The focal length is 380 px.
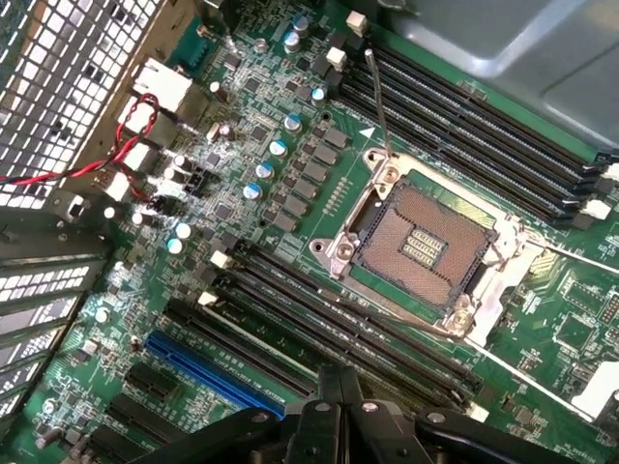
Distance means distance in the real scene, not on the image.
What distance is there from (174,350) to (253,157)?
11.0 centimetres

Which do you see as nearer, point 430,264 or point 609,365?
point 609,365

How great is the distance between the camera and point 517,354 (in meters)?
0.200

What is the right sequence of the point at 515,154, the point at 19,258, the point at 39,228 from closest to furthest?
1. the point at 19,258
2. the point at 39,228
3. the point at 515,154

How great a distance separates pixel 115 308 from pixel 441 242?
181mm

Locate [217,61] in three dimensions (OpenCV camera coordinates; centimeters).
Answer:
(-5.0, -9.6, 20.7)

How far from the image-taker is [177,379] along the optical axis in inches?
8.19

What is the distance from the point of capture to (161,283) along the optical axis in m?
0.208

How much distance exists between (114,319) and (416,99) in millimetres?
202

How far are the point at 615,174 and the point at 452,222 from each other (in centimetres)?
7.9

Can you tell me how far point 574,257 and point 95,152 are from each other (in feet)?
0.817

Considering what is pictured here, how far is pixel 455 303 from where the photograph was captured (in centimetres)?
19.9

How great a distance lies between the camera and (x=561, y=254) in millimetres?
199

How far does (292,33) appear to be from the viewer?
0.196 m

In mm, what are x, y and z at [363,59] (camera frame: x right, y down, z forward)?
(29, -93, 199)

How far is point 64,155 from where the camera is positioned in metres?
0.166

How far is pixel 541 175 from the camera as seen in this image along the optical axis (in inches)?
7.82

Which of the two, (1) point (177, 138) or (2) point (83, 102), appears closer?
(2) point (83, 102)

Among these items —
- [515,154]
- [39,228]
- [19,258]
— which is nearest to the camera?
[19,258]

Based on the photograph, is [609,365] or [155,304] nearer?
[609,365]

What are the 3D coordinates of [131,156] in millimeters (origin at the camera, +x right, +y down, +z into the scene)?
(-91, -41, 193)

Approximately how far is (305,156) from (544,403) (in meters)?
0.183

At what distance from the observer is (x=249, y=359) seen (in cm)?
19.7
